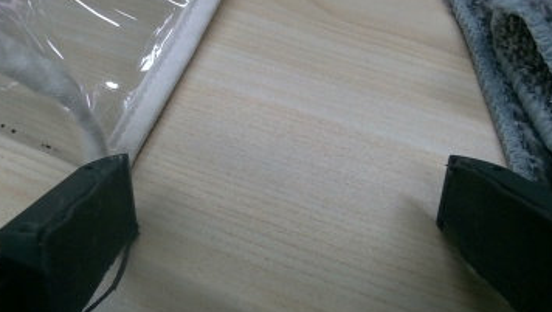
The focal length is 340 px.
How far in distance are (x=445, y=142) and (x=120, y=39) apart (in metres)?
0.126

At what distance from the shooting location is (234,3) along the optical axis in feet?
0.456

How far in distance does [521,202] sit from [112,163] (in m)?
0.083

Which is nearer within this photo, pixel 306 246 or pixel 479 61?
pixel 306 246

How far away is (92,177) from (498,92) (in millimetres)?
129

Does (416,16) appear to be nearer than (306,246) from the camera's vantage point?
No

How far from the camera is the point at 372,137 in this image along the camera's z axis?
0.375ft

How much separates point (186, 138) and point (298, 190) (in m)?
0.040

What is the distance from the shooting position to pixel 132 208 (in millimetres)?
81

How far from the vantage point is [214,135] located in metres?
0.112

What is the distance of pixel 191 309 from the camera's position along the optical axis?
0.090 metres

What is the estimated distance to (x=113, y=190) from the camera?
0.072m

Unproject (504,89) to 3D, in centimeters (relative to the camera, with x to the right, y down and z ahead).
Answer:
(7.9, -2.3, 12.0)

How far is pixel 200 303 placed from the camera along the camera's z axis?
0.296 feet

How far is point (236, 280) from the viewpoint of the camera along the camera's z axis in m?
0.093

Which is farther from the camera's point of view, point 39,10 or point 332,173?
point 39,10

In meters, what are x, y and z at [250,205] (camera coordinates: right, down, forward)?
(-0.008, 0.015, 0.103)

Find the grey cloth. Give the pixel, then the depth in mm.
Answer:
(524, 53), 111 mm
